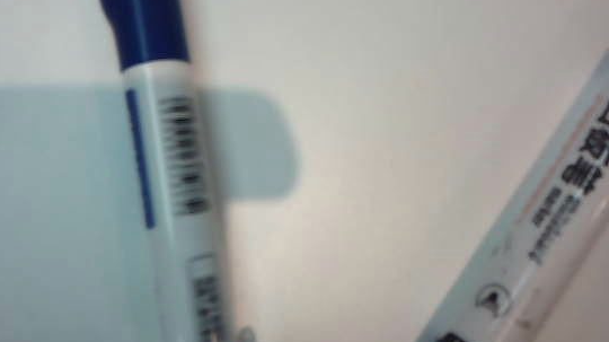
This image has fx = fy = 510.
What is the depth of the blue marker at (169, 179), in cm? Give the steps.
Physical size ~ 1.4 cm
Edges: (139, 185), (206, 173)
Size in the image = sqrt((206 - 139)**2 + (185 - 173)**2) = 68 px
Depth = focal length * physical size / size in the image = 510 * 1.4 / 68 = 10.5 cm
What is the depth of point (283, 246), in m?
0.116
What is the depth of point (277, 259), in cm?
11.6
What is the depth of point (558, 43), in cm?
11.9
